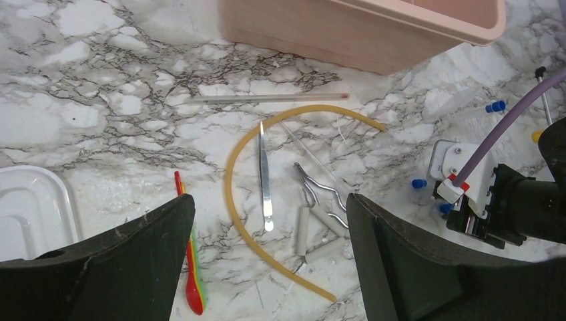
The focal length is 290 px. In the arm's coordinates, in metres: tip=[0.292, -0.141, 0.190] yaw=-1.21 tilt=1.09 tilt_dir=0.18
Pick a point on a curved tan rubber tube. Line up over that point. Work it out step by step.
Curved tan rubber tube: pixel (311, 108)
Where the gripper would land: (224, 210)
Error right in the picture ≈ 0.100 m
Error up in the picture ≈ 0.125 m
Picture right, in the arm's axes = (cos(yaw), sin(yaw)) = (cos(-1.21), sin(-1.21)) = (0.353, -0.936)
Picture up, in the arm's axes = (-sin(yaw), cos(yaw)) = (0.936, 0.353)
Move = error right · picture right + error up · picture up = 0.100 · (0.353, -0.936) + 0.125 · (0.936, 0.353) = (0.152, -0.049) m
New position = tip + move = (0.292, -0.141) + (0.152, -0.049) = (0.444, -0.190) m
Distance to move = √(0.152² + (-0.049)²) = 0.160 m
Lined up before moving (within 0.02 m)? 0.160 ≥ 0.02, so no
